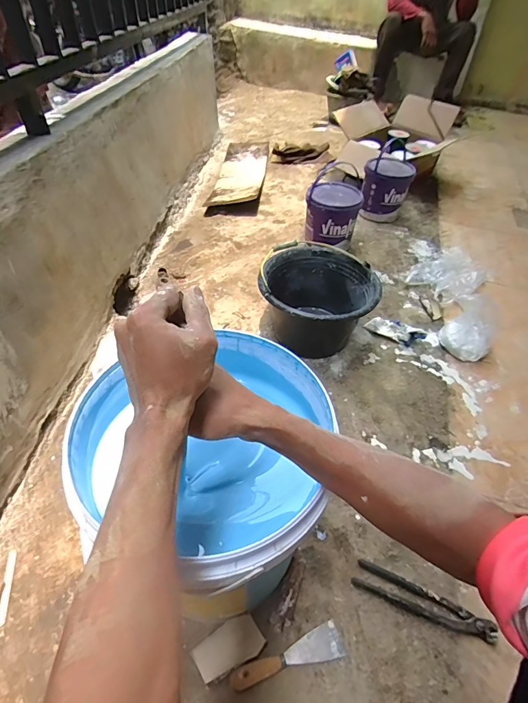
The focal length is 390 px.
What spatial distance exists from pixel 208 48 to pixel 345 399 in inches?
66.84

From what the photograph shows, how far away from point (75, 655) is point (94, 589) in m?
0.034

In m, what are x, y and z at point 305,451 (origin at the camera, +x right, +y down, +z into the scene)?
(0.038, 0.093, 0.359)

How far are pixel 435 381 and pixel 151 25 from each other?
1.395 m

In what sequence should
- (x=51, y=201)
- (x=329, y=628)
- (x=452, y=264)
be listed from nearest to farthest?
(x=329, y=628), (x=51, y=201), (x=452, y=264)

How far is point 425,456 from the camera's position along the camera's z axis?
0.842 meters

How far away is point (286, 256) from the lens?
104.8 cm

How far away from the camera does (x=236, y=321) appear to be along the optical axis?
1121 millimetres

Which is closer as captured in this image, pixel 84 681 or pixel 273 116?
pixel 84 681

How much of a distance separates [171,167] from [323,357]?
93.5cm

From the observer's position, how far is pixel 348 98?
228.4 centimetres

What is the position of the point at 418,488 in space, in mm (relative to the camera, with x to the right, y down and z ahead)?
(134, 119, 338)

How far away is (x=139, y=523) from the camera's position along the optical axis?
27.5 cm

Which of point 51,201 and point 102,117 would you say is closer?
point 51,201

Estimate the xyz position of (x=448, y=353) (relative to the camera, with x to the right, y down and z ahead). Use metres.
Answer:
(0.500, 0.006, 1.054)

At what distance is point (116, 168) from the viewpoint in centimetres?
103.6

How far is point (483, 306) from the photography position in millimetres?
1063

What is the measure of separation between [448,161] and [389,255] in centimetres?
116.6

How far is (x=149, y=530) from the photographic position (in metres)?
0.276

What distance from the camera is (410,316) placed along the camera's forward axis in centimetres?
118.5

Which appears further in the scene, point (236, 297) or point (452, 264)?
point (452, 264)

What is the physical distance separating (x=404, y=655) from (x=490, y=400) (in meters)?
0.609

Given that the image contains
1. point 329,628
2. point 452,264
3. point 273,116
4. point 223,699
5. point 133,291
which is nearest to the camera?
point 223,699
